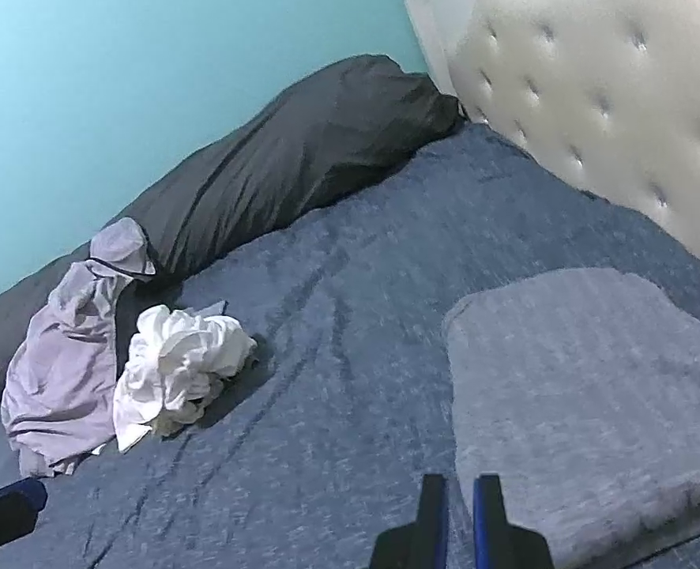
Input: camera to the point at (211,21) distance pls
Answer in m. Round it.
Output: It's 1.09m away.
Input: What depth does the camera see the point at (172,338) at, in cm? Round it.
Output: Close to 59cm.
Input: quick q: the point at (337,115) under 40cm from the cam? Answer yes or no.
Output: no
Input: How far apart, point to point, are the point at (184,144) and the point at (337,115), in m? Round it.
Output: Around 0.48m.
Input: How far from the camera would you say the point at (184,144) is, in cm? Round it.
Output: Estimated at 123cm.
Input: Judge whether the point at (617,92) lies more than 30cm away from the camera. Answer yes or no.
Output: yes
